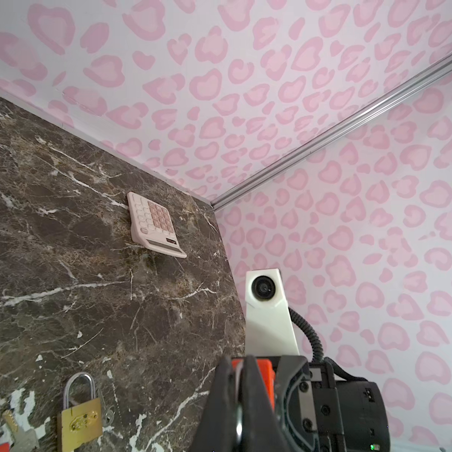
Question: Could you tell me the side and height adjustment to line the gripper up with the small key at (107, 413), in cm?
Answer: 16.7 cm to the left, 26.9 cm down

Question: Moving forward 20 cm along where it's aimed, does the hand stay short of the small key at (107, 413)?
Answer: no

